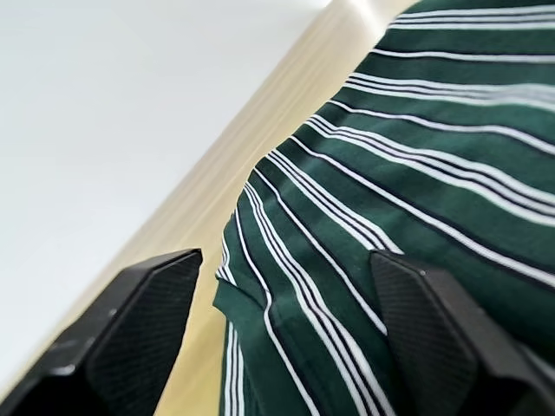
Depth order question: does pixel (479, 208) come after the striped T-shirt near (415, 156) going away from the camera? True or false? False
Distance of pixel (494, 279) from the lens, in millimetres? About 81 millimetres
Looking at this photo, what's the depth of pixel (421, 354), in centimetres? About 6.4 centimetres
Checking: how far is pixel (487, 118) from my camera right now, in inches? About 4.3 inches
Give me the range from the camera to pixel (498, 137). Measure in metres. About 0.101 metres
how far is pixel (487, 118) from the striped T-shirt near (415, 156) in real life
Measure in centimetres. About 3.0 centimetres
